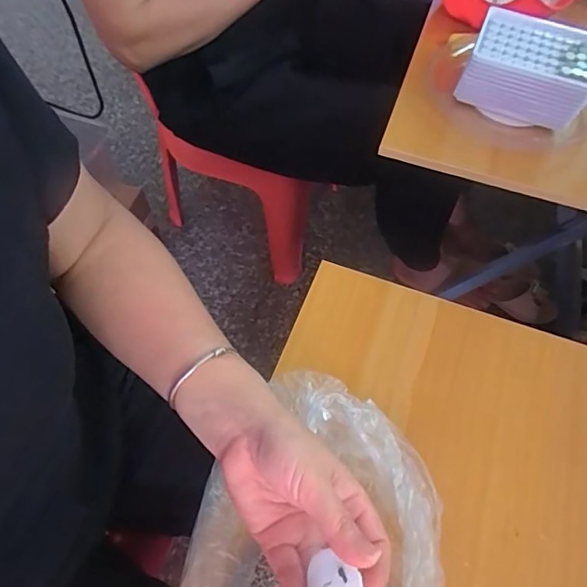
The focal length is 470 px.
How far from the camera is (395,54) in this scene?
27.18 inches

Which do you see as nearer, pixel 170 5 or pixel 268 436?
pixel 268 436

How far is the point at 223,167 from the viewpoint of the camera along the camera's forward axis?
0.881m

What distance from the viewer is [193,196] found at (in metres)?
1.279

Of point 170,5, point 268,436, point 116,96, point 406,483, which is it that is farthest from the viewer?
point 116,96

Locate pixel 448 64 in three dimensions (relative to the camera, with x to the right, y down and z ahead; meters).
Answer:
(0.195, -0.288, 0.593)

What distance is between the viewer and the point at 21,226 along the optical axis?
237 mm

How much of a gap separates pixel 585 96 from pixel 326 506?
0.497 metres

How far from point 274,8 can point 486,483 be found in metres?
0.797

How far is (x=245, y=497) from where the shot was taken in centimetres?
28.3

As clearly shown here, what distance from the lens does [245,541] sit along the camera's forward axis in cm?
32.8

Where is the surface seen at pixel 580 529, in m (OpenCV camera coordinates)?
(0.220, 0.181, 0.345)

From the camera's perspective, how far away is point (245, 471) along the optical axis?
0.285 m

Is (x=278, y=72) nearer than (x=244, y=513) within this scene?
No

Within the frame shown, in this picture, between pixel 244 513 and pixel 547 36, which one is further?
pixel 547 36

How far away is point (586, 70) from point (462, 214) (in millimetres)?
558

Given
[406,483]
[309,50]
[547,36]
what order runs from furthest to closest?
[309,50] → [547,36] → [406,483]

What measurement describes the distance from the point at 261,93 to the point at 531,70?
0.366 metres

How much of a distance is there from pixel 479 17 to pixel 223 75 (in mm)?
363

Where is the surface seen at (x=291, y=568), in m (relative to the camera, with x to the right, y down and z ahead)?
(-0.001, 0.160, 0.269)

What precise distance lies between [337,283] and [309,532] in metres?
0.242

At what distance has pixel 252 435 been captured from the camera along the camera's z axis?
289 millimetres

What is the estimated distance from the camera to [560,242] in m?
0.735
